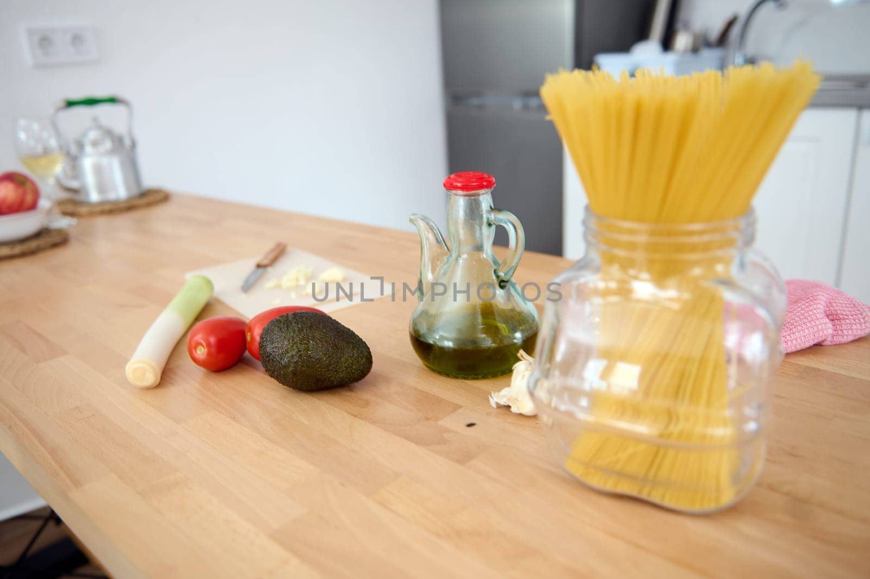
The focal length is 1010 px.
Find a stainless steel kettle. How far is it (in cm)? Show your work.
Location: (100, 157)
Opposite edges: (86, 97), (111, 200)
Apparent size = √((111 − 86)² + (200 − 97)²) = 106 px
Real size ≈ 16.5 cm
Distance from the camera = focal length × real size ÷ apparent size = 1010 × 16.5 ÷ 106 = 157.2 cm
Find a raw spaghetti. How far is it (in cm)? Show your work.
Location: (665, 190)
Opposite edges: (655, 499), (679, 78)
Apparent size = √((679 − 655)² + (499 − 78)²) = 422 px
Real size ≈ 28.1 cm
Distance from the camera = focal length × real size ÷ apparent size = 1010 × 28.1 ÷ 422 = 67.3 cm
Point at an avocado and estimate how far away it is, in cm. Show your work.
Location: (313, 352)
Opposite edges: (260, 342), (371, 362)
Apparent size = √((371 − 260)² + (362 − 342)²) = 113 px
Real size ≈ 9.1 cm
Distance from the camera = focal length × real size ÷ apparent size = 1010 × 9.1 ÷ 113 = 81.3 cm
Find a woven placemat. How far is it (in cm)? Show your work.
Location: (111, 205)
Opposite edges: (57, 210), (168, 197)
Apparent size = √((168 − 57)² + (210 − 197)²) = 112 px
Real size ≈ 17.2 cm
Distance from the camera = focal length × real size ÷ apparent size = 1010 × 17.2 ÷ 112 = 155.1 cm
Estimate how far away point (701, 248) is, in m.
0.666
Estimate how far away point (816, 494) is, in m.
0.698
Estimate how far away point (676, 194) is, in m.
0.657
